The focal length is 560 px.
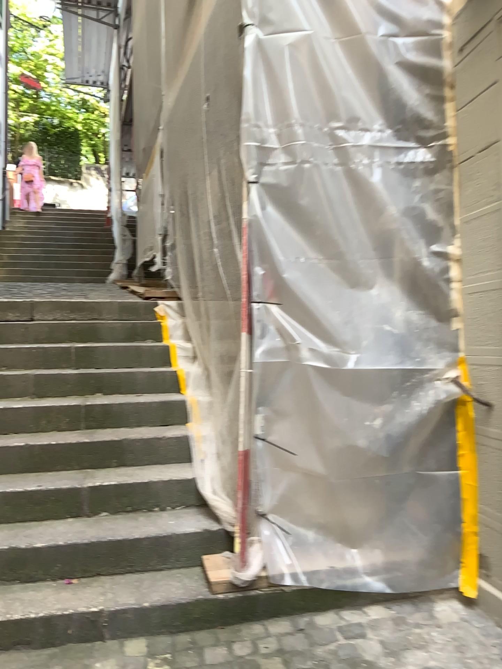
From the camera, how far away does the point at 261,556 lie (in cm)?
232

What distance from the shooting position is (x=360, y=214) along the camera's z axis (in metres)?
2.49

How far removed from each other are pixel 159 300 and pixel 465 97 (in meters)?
3.03

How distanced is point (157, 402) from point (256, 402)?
4.03 feet

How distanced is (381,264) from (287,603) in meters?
1.49

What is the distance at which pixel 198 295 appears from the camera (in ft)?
11.8

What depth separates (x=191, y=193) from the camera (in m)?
3.75

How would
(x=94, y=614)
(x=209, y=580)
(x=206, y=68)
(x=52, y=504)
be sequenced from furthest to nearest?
(x=206, y=68) → (x=52, y=504) → (x=209, y=580) → (x=94, y=614)

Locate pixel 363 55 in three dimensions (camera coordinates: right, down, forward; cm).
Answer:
(49, -123, 248)

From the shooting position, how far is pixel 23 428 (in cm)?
318

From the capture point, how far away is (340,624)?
2.21 meters

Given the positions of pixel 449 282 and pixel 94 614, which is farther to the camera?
pixel 449 282

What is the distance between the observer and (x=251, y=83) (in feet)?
8.27

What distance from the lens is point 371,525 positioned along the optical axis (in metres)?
2.39

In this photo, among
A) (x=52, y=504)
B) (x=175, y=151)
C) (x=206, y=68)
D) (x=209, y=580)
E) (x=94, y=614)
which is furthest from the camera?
(x=175, y=151)

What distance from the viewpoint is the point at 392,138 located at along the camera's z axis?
2.48 m

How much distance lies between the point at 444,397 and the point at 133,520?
153 cm

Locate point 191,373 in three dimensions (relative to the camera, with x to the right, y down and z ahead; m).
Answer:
(-0.41, 0.28, 3.75)

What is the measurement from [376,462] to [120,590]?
118cm

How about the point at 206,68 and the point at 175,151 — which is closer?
the point at 206,68

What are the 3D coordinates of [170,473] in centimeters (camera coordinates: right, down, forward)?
(-43, 74, 296)

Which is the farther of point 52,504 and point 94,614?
point 52,504

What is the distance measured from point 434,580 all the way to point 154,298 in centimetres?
320
